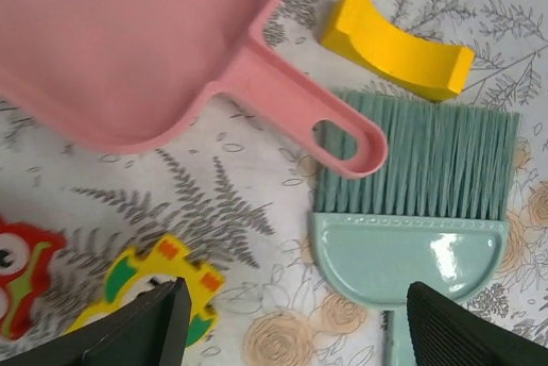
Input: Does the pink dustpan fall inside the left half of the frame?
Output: yes
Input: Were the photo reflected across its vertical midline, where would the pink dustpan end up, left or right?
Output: right
